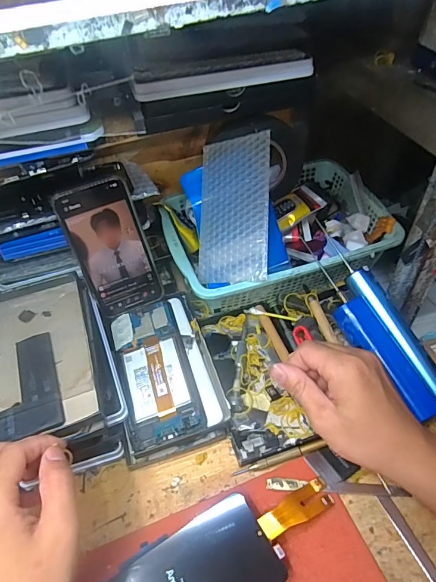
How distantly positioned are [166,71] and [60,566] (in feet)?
1.29

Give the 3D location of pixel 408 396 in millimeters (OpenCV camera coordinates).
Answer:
(182, 100, 395)

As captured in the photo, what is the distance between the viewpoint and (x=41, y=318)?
16.81 inches

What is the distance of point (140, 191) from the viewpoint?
0.45 meters

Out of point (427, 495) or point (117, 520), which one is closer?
point (427, 495)

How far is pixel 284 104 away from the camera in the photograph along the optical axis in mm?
520

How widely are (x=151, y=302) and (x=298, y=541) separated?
281mm

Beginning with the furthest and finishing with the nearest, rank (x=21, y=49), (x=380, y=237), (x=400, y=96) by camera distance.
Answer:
(x=380, y=237) > (x=400, y=96) > (x=21, y=49)

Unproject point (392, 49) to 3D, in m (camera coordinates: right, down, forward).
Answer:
(0.179, -0.246, 0.423)

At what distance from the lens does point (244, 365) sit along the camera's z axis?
1.493 ft

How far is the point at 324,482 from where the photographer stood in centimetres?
37.9

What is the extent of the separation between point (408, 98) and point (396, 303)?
0.21 meters

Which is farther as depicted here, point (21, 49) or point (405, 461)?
point (405, 461)

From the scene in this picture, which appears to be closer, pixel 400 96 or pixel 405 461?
pixel 405 461

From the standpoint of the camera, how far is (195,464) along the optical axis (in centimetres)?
39.9

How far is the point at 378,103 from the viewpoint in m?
0.43

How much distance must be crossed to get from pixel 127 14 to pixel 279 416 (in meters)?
0.36

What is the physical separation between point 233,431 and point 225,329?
124mm

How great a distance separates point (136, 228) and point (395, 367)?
0.987 ft

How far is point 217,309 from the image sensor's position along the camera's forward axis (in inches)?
19.57

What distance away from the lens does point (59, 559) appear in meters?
0.27

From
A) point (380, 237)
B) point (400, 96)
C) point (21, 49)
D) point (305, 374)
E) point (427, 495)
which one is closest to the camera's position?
point (21, 49)

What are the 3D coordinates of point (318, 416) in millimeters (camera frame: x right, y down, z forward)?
(82, 102, 335)
